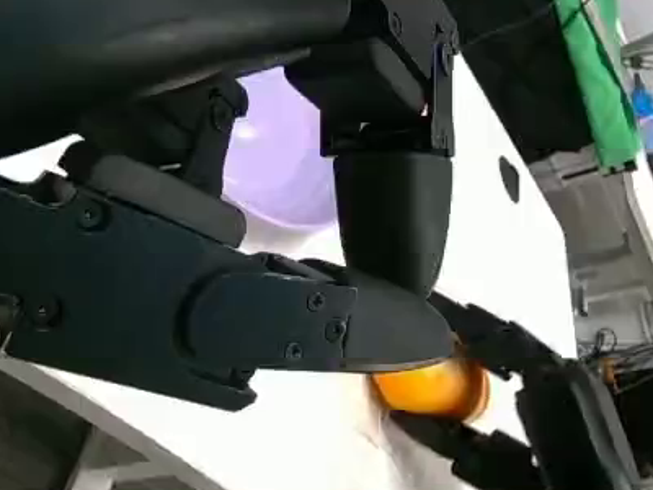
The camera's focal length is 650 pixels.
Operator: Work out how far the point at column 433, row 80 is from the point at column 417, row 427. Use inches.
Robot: It's about 11.2 inches.
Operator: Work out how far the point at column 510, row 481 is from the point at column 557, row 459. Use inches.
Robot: It's about 2.1 inches.
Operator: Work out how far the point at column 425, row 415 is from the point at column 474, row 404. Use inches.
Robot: It's about 1.2 inches.
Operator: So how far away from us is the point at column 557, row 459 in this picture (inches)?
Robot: Looks like 12.1 inches.
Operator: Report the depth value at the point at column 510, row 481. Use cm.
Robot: Looks like 35.3 centimetres.
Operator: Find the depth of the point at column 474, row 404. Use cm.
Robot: Looks like 38.3 centimetres.
